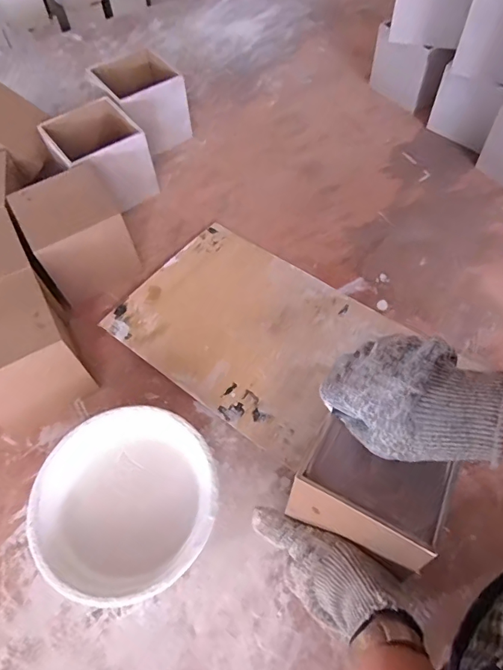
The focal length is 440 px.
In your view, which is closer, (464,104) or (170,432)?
(170,432)

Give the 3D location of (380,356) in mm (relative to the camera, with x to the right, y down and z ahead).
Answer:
(92, 15, 317)

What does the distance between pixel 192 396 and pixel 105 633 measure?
9.45 inches

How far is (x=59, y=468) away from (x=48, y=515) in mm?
43

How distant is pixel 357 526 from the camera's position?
0.34 metres

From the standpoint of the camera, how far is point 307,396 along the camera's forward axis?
51.1cm

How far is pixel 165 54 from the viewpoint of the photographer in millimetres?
916

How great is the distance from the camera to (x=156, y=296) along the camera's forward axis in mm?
583

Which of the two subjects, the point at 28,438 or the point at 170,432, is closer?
the point at 170,432

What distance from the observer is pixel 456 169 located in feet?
2.34

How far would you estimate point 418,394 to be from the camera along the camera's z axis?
294 mm

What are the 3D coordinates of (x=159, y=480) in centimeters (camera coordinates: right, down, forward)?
(-9.4, 14.9, 45.3)

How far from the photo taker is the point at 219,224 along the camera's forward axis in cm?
65.9

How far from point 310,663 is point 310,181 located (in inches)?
24.22

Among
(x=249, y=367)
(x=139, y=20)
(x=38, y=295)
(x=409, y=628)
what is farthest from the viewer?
(x=139, y=20)

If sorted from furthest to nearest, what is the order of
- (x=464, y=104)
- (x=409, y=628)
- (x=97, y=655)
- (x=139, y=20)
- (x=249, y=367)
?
(x=139, y=20)
(x=464, y=104)
(x=249, y=367)
(x=97, y=655)
(x=409, y=628)

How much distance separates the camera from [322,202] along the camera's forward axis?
0.68m

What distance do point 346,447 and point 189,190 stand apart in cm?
48.7

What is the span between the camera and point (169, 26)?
96.3 centimetres

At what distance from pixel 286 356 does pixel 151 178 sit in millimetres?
346

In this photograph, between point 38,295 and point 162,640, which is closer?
point 162,640

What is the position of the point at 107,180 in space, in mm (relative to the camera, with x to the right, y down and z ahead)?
(-197, -212, 608)

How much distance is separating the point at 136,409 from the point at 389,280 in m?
0.37
